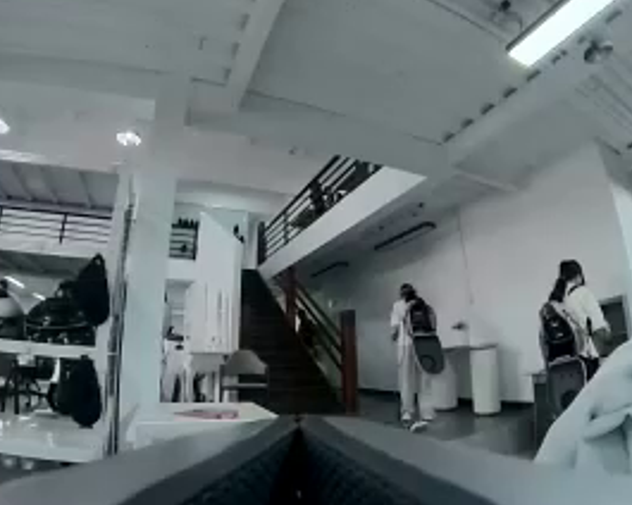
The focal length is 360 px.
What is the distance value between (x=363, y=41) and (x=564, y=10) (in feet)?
3.965

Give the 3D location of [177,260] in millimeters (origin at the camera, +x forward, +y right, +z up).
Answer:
(6977, -2794, -175)

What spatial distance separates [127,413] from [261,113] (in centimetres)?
216.7

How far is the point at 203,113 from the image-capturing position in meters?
2.385

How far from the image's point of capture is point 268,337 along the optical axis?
18.132 ft

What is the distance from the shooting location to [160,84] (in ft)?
7.333

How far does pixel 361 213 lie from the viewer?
4553 mm

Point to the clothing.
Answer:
(626,422)

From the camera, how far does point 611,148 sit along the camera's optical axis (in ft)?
10.778

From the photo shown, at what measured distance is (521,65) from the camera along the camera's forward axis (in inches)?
89.79

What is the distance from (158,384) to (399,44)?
2.551 m

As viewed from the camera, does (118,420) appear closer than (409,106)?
Yes

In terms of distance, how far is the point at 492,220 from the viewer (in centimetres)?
419.3

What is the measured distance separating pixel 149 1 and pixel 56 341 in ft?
6.208

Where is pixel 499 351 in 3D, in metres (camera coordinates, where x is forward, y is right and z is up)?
(3.926, 2.160, -1.168)

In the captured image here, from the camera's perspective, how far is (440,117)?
293.4 cm

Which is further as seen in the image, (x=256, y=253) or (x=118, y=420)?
(x=256, y=253)

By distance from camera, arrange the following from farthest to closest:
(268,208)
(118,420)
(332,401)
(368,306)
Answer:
1. (268,208)
2. (368,306)
3. (332,401)
4. (118,420)
